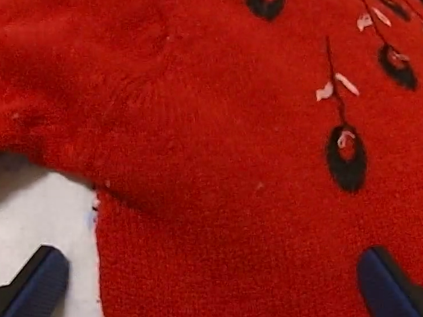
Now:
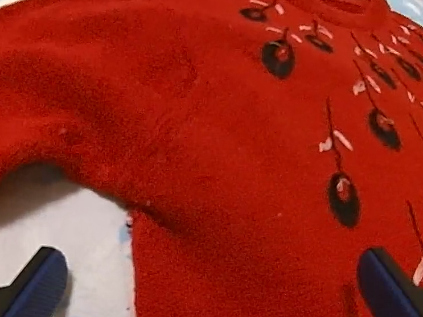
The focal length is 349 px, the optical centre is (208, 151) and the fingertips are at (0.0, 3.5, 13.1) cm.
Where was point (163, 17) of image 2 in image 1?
out of view
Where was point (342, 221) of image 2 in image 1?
[344, 184]
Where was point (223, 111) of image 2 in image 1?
[200, 67]
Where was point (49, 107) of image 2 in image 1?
[14, 92]
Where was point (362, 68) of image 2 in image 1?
[368, 0]
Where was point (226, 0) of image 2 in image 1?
out of view
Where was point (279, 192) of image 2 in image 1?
[267, 154]
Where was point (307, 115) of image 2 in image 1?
[301, 59]
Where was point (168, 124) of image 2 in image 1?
[136, 90]
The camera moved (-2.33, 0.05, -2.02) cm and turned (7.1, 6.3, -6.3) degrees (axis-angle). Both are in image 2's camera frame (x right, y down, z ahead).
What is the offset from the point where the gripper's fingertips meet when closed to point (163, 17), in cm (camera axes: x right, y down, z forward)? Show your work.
In image 1: out of view, so can't triangulate
Depth by eye ≈ 19.8 cm
Right of the camera ≈ -2.7 cm
Down from the camera ≈ -8.1 cm
Offset = (right, down, depth) − fingertips = (-2.7, -8.1, 19.8) − (0.0, 3.5, 13.1) = (-2.7, -11.6, 6.7) cm
Would the fingertips close on that exact spot? no
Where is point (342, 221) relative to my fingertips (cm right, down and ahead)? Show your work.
In image 1: (344, 184)
Lens distortion: large, but it has little effect on this depth
With the camera's turn undone = (344, 184) rotated by (-7.1, -6.3, 6.3) degrees = (297, 239)
Disparity in x = 297 − 342 = -45 px
Pixels from centre = 297 − 208 = 89 px
Depth = (focal length × move right − pixels from centre × move ahead) ÷ disparity = (349 × (-2.33) − 89 × (-2.02)) ÷ (-45) = (-813.17 − (-179.78)) ÷ (-45) = -633.39 ÷ (-45) = 14.1 cm
Right of the camera ≈ 5.8 cm
Down from the camera ≈ 3.0 cm
Offset = (right, down, depth) − fingertips = (5.8, 3.0, 14.1) − (0.0, 3.5, 13.1) = (5.8, -0.5, 1.0) cm
Would the fingertips close on that exact spot? no
